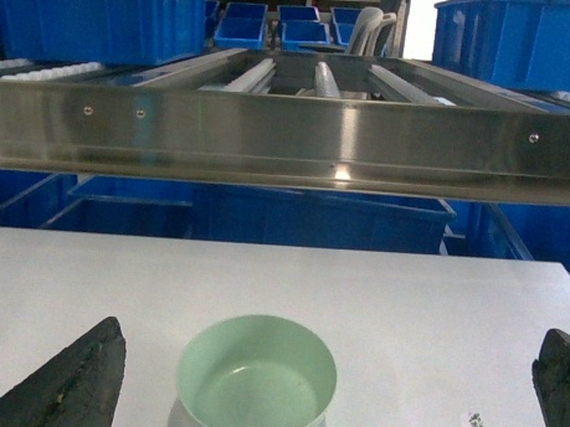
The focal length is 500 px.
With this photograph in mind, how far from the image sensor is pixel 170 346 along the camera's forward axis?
17.44 inches

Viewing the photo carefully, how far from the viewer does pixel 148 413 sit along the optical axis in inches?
14.92

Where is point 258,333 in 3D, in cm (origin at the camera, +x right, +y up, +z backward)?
(-2.2, -10.1, -41.5)

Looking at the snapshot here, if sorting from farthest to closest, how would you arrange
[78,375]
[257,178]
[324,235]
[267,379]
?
[324,235] > [257,178] > [267,379] > [78,375]

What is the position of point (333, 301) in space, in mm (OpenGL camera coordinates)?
(50, -91, -513)

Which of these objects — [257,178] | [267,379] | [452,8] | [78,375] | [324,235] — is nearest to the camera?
[78,375]

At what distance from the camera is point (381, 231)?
881 millimetres

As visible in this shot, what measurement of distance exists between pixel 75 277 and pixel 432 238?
0.61m

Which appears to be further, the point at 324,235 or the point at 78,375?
the point at 324,235

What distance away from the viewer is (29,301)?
1.631ft

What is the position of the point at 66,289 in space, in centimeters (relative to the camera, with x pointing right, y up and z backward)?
(-22.9, -8.0, -51.6)

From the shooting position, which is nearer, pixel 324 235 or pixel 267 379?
pixel 267 379

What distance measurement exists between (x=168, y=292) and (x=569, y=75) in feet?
2.91

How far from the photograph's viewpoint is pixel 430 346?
18.03 inches

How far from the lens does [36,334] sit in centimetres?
45.5

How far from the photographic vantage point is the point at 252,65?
4.359 ft

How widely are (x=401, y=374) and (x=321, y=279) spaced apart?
15.1cm

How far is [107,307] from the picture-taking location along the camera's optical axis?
492 mm

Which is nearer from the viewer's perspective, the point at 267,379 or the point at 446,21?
the point at 267,379

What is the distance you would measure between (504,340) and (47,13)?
993 mm

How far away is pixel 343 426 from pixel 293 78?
112.4 centimetres

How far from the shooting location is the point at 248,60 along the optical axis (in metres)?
1.32

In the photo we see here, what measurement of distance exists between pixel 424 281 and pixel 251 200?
15.83 inches
